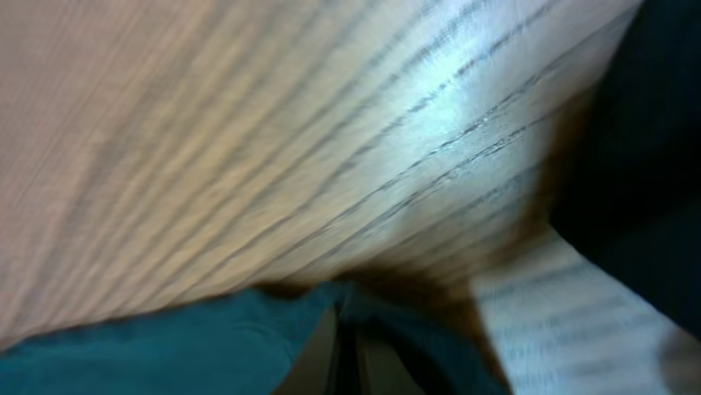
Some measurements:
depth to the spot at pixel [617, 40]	7.7 cm.
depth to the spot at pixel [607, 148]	7.6 cm.
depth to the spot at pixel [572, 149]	8.5 cm.
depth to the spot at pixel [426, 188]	10.2 cm.
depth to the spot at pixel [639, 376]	9.1 cm.
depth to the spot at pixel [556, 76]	8.3 cm.
